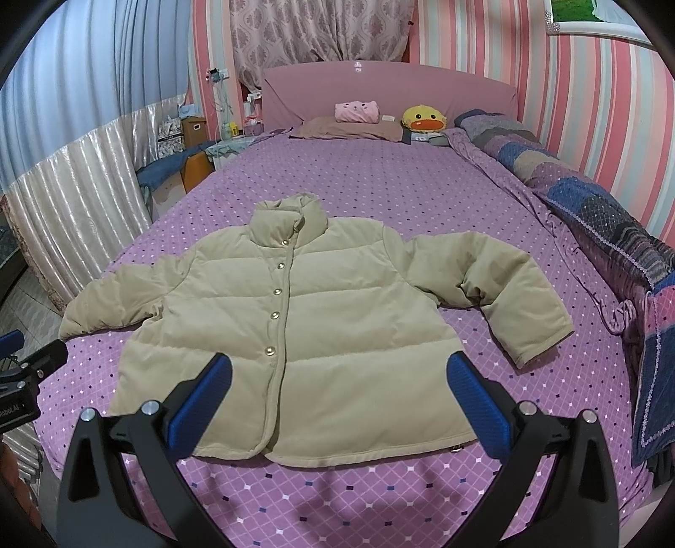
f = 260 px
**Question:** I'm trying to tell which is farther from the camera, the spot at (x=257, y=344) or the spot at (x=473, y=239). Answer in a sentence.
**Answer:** Between the spot at (x=257, y=344) and the spot at (x=473, y=239), the greater distance from the camera belongs to the spot at (x=473, y=239).

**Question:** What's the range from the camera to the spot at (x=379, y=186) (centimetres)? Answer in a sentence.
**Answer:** The camera is separated from the spot at (x=379, y=186) by 83.2cm.

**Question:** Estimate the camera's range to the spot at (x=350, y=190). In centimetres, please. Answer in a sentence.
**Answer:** The estimated depth of the spot at (x=350, y=190) from the camera is 80.8cm.

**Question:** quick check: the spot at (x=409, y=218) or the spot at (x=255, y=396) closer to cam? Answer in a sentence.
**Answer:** Comparing the spot at (x=409, y=218) and the spot at (x=255, y=396), the smaller distance from the camera belongs to the spot at (x=255, y=396).

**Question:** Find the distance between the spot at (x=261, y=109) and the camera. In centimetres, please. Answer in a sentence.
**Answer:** By my estimate, the spot at (x=261, y=109) is 162.3cm from the camera.

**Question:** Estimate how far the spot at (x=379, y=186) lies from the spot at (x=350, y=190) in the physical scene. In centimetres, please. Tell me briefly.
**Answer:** Straight-line distance, the spot at (x=350, y=190) to the spot at (x=379, y=186): 10.6cm.

